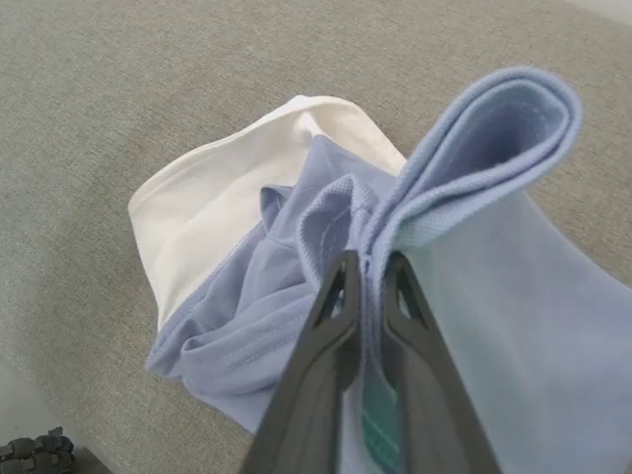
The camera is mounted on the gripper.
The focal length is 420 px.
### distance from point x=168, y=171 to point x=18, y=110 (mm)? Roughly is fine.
roughly 189 mm

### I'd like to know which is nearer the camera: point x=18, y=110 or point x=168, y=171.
point x=168, y=171

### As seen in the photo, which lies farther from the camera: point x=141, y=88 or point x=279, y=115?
point x=141, y=88

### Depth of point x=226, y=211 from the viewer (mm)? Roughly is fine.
roughly 269 mm

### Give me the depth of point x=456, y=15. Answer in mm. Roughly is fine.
roughly 340 mm

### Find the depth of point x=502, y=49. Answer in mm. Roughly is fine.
roughly 317 mm

